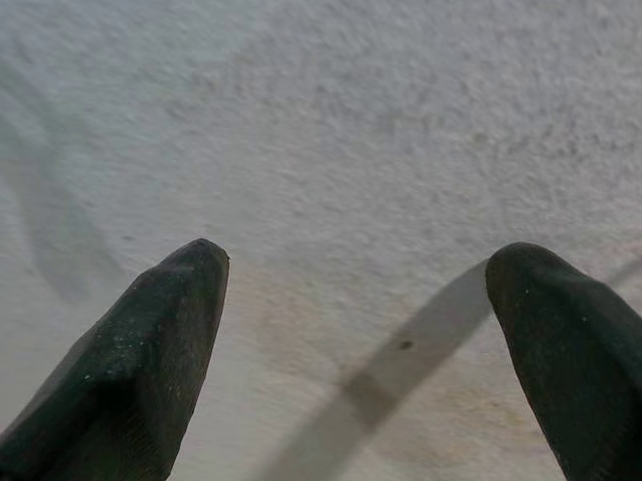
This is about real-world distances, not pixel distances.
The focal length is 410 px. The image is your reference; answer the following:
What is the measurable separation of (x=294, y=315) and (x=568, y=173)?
0.082m

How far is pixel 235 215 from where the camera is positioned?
111mm

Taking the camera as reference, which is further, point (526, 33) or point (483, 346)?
point (483, 346)

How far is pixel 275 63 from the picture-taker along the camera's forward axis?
0.087 meters

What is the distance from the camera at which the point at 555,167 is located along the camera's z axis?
8.6 centimetres

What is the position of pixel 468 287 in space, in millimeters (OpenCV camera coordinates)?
(38, 12, 106)

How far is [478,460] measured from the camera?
0.142 m

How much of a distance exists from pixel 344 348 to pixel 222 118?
7.7cm

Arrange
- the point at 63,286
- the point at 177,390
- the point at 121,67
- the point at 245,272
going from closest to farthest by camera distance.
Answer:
the point at 177,390 < the point at 121,67 < the point at 245,272 < the point at 63,286

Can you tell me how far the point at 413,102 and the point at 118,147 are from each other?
0.077m

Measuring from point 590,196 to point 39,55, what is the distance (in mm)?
133

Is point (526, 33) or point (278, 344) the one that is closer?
point (526, 33)

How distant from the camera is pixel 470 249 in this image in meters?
0.100

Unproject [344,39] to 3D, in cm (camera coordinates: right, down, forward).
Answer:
(0.5, -4.1, 8.2)

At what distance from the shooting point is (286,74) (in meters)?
0.088

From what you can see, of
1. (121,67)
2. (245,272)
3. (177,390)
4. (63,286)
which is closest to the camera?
(177,390)

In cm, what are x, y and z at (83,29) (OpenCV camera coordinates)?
(-5.5, -4.9, 9.3)

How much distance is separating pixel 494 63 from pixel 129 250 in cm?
11.3

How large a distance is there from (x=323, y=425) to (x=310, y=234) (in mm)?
84

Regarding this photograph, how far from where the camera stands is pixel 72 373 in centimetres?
5.6

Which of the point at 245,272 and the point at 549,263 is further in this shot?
the point at 245,272

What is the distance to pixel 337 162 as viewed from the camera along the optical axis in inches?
3.78

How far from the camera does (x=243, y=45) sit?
3.42 inches
